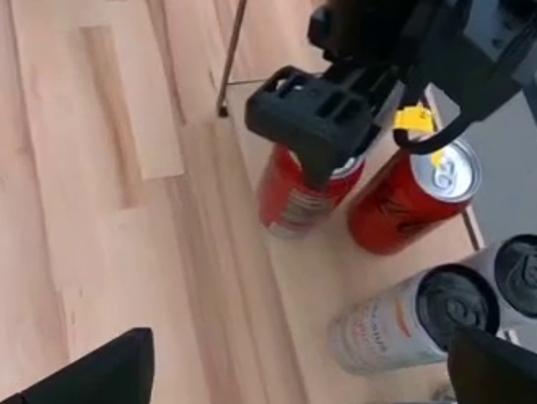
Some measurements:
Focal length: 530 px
Q1. In which direction and by how much should the end effector translate sideways to align with the dark-topped can at column 536, row 274 in mm?
A1. Probably 164 millimetres to the right.

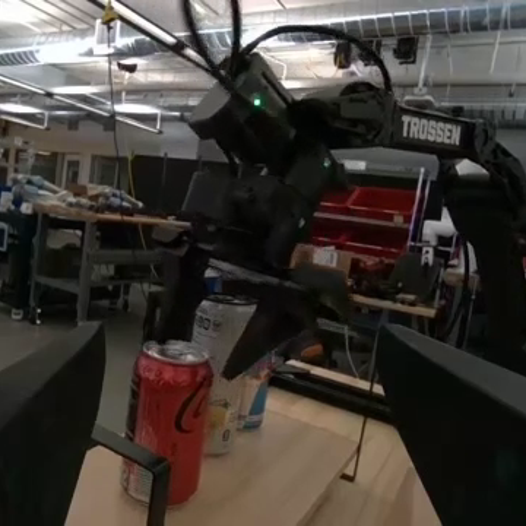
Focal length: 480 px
Q2. In which direction and by how much should the end effector translate sideways to align with the red can at column 168, row 421 in mm?
A2. Probably 42 millimetres to the left.

